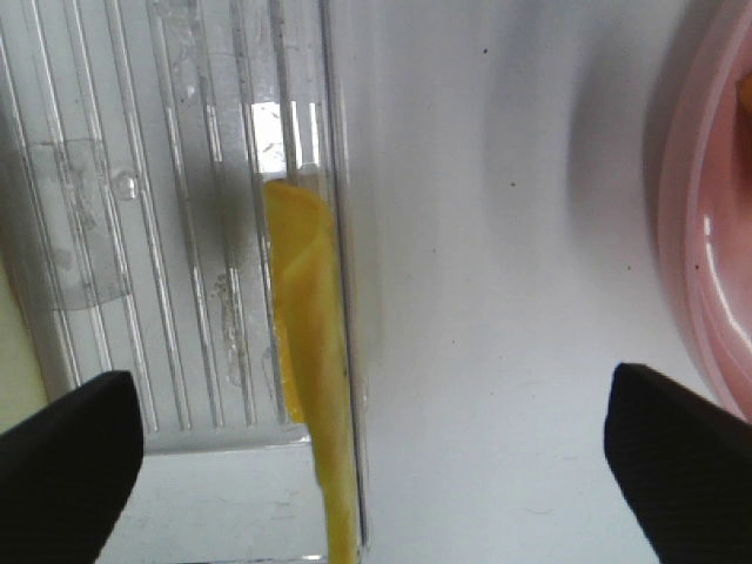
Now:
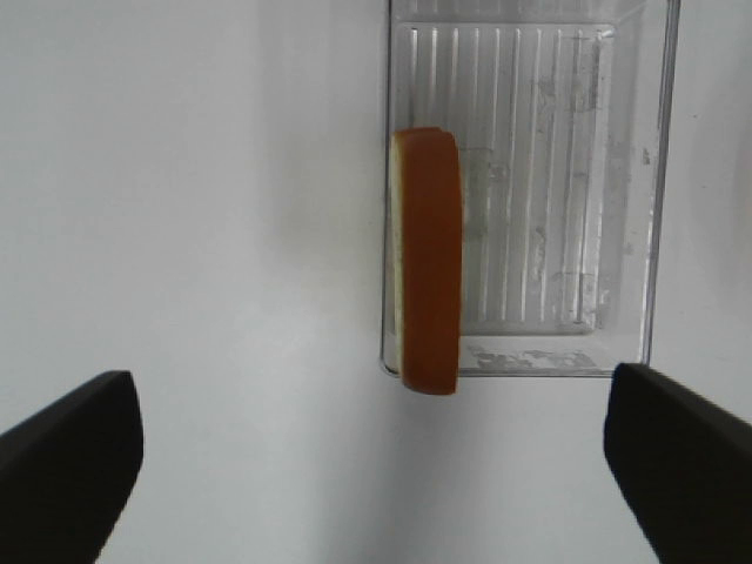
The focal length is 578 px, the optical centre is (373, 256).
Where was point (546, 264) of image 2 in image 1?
[245, 334]
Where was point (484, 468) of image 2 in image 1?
out of view
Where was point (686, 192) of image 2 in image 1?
[479, 190]
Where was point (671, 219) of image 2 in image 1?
[456, 239]
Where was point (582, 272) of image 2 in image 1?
hidden
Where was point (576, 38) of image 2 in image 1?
out of view
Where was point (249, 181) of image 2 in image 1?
out of view
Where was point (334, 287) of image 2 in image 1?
out of view
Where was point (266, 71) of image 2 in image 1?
out of view
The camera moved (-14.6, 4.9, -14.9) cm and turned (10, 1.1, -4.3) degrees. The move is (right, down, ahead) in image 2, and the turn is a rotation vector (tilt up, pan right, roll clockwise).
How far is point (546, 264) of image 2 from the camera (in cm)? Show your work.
Same point in image 1: (245, 334)
Lens distortion: small
Corrected for the turn = (245, 334) rotated by (-10, -1.1, 4.3) degrees = (218, 430)
Parallax in x = 218 - 546 = -328 px
Pixels from centre = 218 - 373 = -155 px
Depth = (focal length × move right - pixels from centre × move ahead) / parallax = (578 × (-14.6) - (-155) × (-14.9)) / (-328) = (-8438.8 - 2309.5) / (-328) = -10748.3 / (-328) = 32.8 cm
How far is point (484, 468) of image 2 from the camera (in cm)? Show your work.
Same point in image 1: out of view, so can't triangulate
Depth by eye ≈ 34.3 cm
